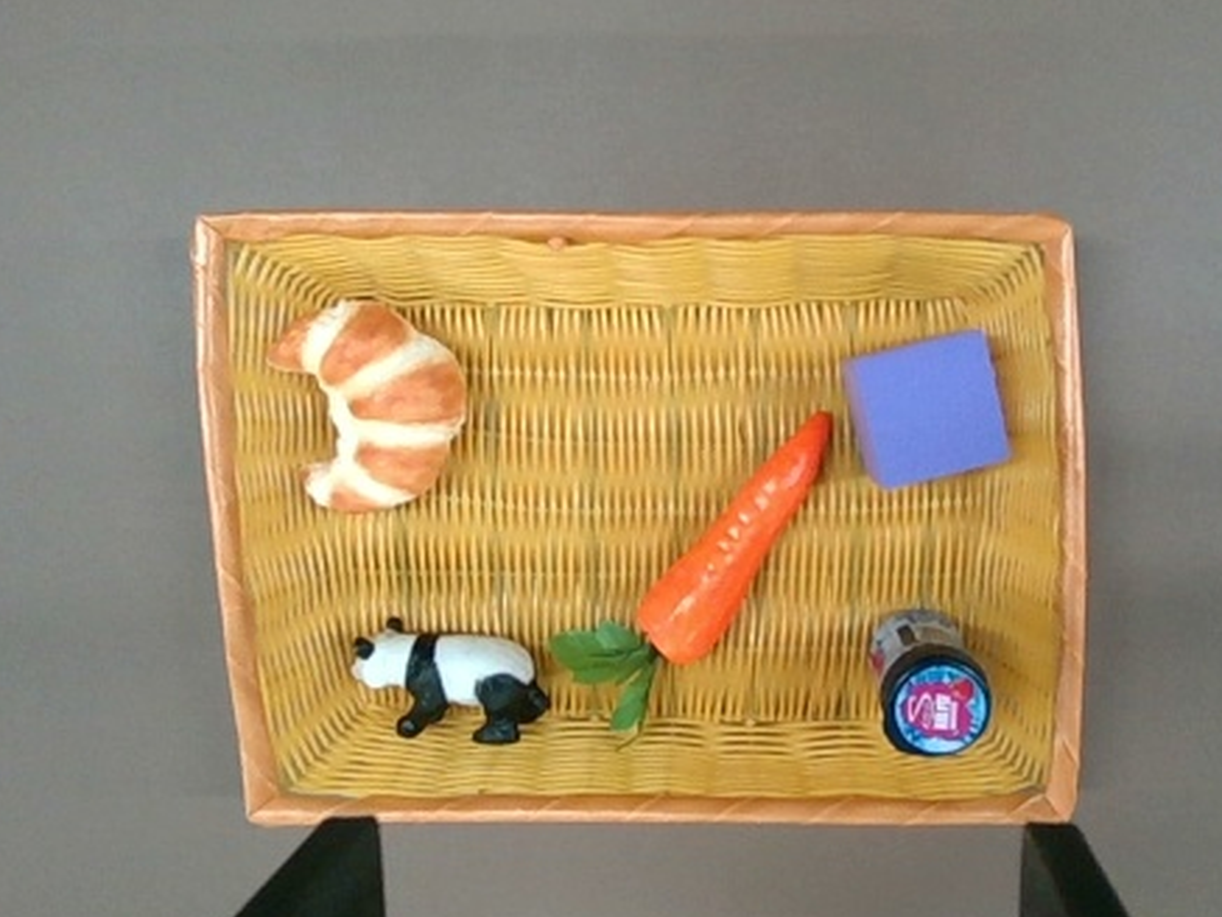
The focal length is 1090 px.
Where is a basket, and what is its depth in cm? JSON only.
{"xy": [644, 353], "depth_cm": 54.3}
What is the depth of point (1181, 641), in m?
0.569
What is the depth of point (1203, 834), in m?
0.581
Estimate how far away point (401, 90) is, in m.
0.532
